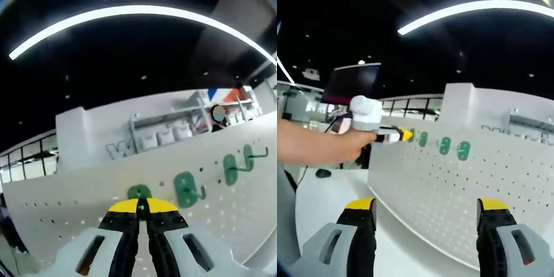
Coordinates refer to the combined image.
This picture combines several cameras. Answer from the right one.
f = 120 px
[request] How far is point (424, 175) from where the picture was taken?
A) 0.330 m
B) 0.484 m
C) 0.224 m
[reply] A
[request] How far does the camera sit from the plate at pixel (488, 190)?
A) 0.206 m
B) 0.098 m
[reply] A
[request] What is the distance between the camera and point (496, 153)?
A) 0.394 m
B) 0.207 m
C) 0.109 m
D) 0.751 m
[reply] B
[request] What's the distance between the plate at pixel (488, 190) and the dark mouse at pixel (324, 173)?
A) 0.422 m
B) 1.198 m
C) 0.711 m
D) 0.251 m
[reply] C
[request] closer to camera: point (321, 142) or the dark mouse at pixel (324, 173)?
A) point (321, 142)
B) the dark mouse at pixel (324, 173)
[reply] A
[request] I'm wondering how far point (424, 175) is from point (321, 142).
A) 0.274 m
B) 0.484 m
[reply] A
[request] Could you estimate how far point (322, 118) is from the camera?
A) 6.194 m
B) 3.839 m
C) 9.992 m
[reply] B
